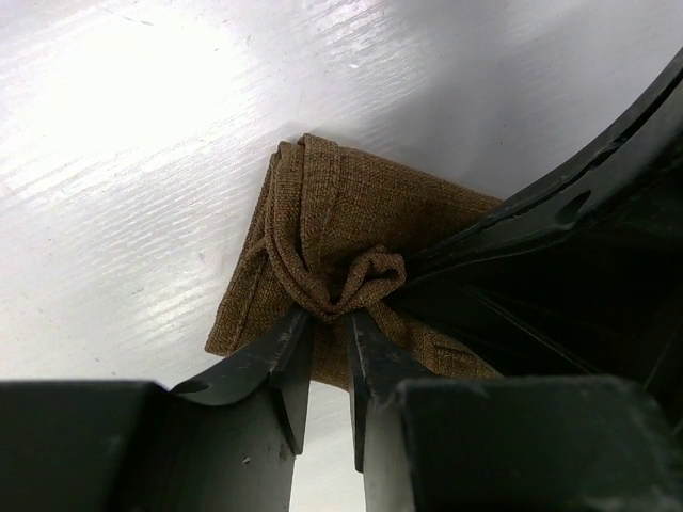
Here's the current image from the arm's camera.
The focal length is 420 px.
<question>Checking: how far is the cloth at [365, 281] from my camera right now? In inches, please.</question>
<answer>about 5.3 inches</answer>
<question>Work out how far the spot at pixel [1, 317] is from the camera's viewpoint. In inches, please.</question>
<answer>about 5.8 inches</answer>
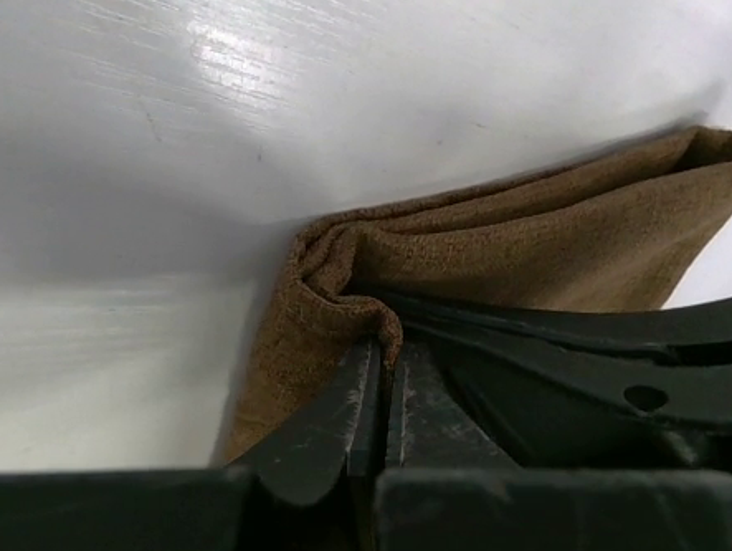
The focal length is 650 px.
<question>Checking: how far is the napkin at [546, 235] from my camera right now? In inches, please.</question>
<answer>about 6.9 inches</answer>
<question>Work out how far the spot at pixel [433, 338] is from the camera's viewpoint. In inches, please.</question>
<answer>about 6.2 inches</answer>
